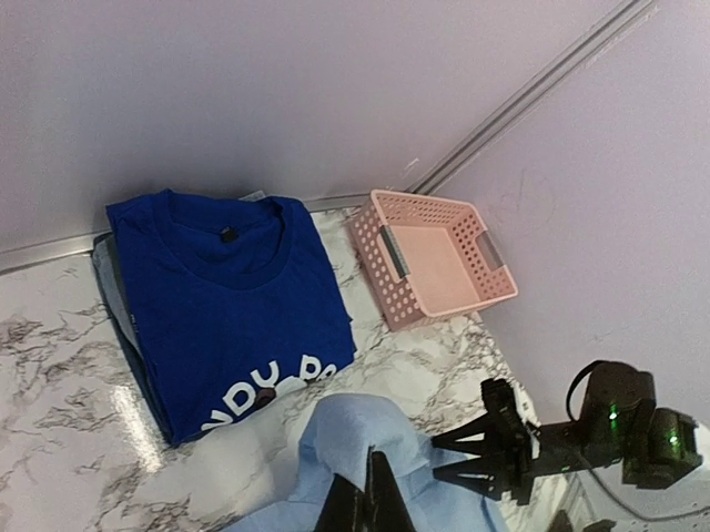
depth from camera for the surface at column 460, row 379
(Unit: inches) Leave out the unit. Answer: 23.2
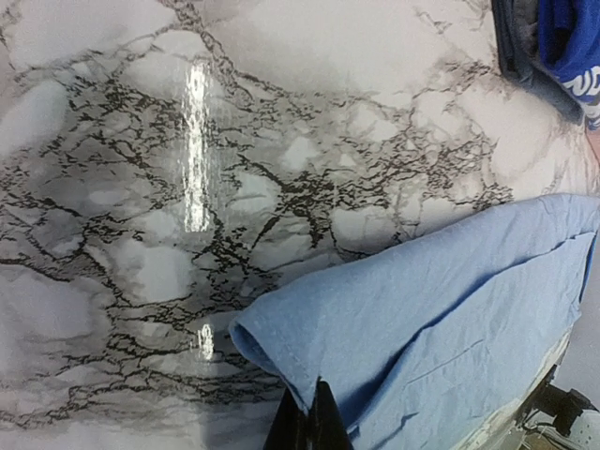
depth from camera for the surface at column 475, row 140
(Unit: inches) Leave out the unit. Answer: 7.1
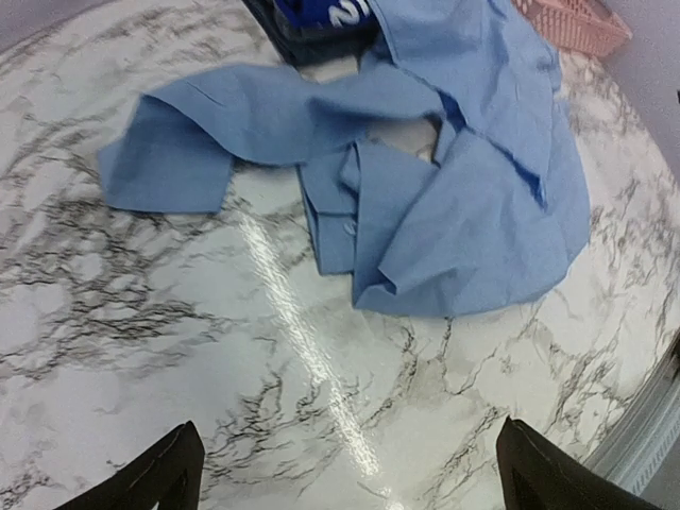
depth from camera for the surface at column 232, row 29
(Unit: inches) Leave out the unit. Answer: 12.3
